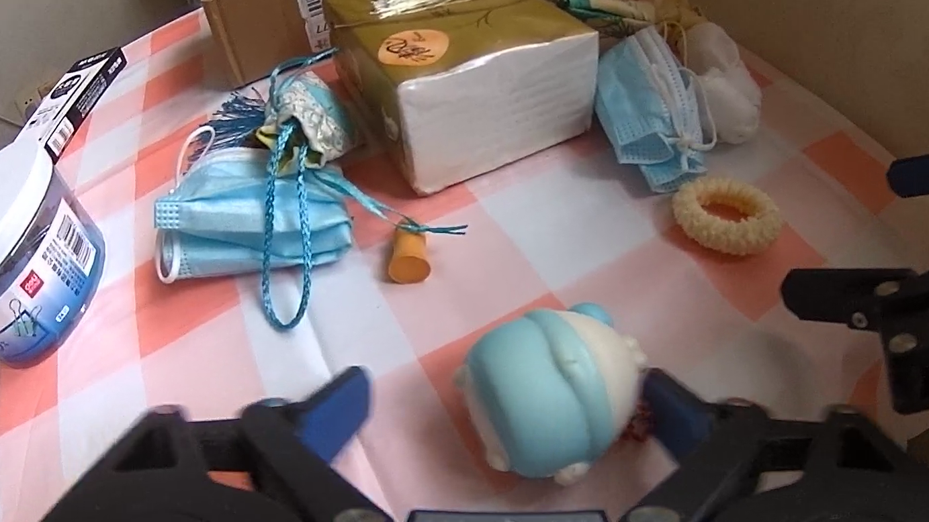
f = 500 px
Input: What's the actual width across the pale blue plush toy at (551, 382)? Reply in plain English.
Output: Maybe 4.7 centimetres.
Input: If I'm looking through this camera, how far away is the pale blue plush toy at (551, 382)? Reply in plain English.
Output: That's 11.8 centimetres.
